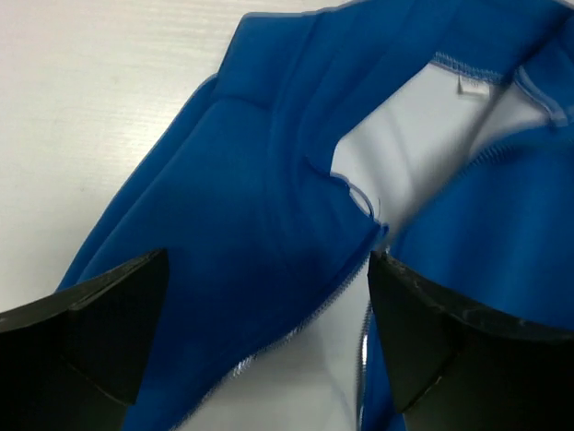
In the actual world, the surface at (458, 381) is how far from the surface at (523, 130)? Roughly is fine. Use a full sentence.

The estimated distance from the surface at (523, 130) to the surface at (458, 381) is 20 cm.

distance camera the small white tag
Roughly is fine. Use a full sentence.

The distance from the camera to the small white tag is 25 cm.

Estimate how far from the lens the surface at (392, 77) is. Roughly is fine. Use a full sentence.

The estimated depth of the surface at (392, 77) from the camera is 23 cm.

